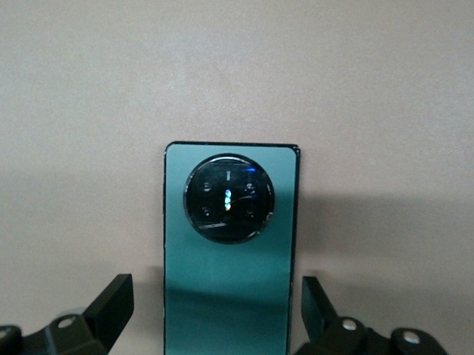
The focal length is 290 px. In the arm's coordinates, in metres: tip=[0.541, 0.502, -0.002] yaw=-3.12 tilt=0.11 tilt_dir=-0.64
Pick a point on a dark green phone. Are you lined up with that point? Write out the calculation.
Dark green phone: pixel (230, 252)
Going straight down, the gripper lands at: (219, 282)
Error right in the picture ~ 0.007 m
Error up in the picture ~ 0.021 m
Picture right, in the arm's axes = (cos(yaw), sin(yaw)) = (cos(-3.12), sin(-3.12)) = (-1.000, -0.022)
Picture up, in the arm's axes = (-sin(yaw), cos(yaw)) = (0.022, -1.000)
Move = error right * picture right + error up * picture up = 0.007 * (-1.000, -0.022) + 0.021 * (0.022, -1.000) = (-0.007, -0.021) m
Goal = tip + move = (0.541, 0.502) + (-0.007, -0.021) = (0.534, 0.481) m
Length of the move = sqrt((-0.007)**2 + (-0.021)**2) = 0.022 m
Lined up (within 0.02 m)? 0.022 >= 0.02, so no
